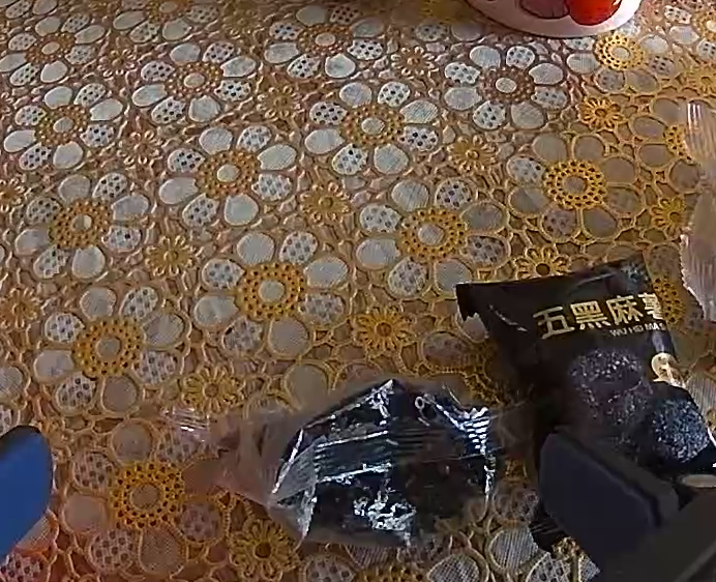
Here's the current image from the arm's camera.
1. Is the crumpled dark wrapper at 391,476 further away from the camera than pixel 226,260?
nope
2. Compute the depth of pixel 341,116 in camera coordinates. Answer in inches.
9.9 inches
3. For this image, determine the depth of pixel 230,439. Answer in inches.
7.7 inches
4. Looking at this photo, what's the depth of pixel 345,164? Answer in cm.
24.1 centimeters
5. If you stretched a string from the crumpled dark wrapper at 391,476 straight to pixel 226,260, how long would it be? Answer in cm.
10.1 centimeters
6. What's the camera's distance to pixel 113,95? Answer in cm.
26.1 centimeters
